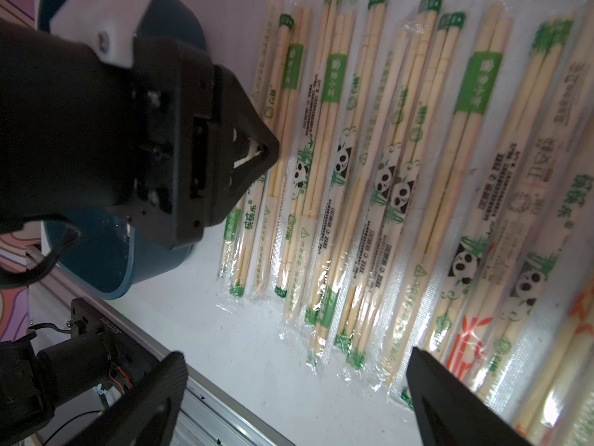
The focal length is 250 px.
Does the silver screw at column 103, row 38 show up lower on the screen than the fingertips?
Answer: no
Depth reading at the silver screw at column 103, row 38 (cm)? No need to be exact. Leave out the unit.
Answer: 9
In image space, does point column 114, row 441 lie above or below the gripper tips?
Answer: below
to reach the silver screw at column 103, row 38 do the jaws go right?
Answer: no
